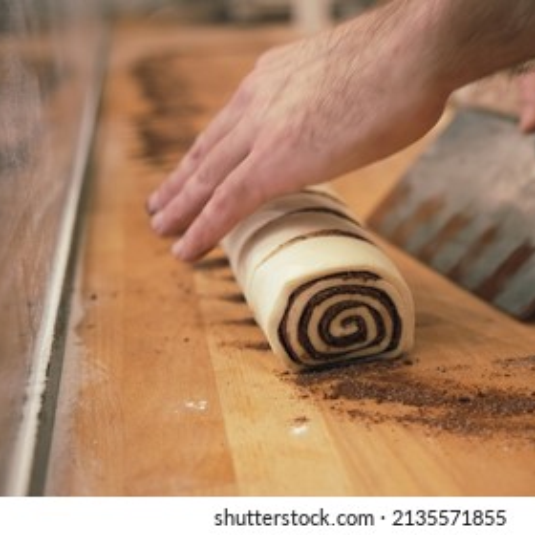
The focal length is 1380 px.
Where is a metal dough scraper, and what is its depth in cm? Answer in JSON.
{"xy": [530, 188], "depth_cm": 72.8}
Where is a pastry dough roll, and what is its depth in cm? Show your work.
Pixel: (320, 283)
Opposite edges: (249, 216), (400, 354)
Apparent size = √((400 − 249)² + (354 − 216)²) = 205 px
Physical size ≈ 9.2 cm
Depth = focal length × physical size / apparent size = 1380 × 9.2 / 205 = 61.9 cm
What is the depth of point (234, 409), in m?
0.599
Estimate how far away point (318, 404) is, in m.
0.601
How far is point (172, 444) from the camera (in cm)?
57.6
